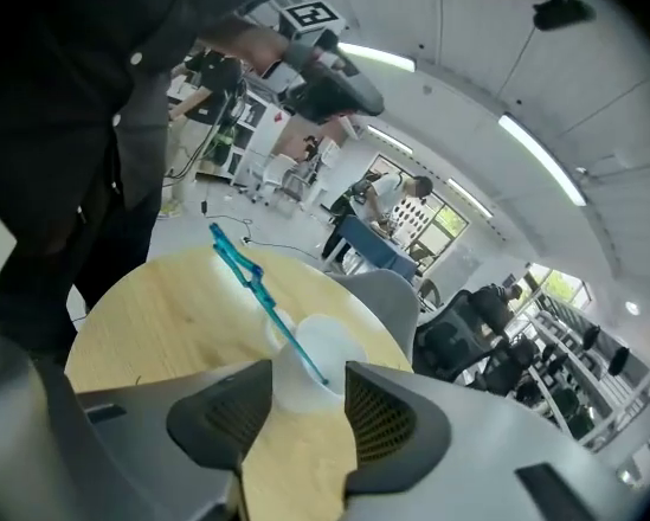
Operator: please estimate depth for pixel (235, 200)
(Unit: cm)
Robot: 250.9 cm
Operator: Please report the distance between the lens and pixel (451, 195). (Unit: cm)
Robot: 462.5 cm
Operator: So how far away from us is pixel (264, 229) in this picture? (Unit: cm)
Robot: 234.5 cm
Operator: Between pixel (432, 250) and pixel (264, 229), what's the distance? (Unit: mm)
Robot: 5090 mm
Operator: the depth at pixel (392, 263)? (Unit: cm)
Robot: 147.7 cm
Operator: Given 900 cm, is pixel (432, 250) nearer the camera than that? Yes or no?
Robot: yes
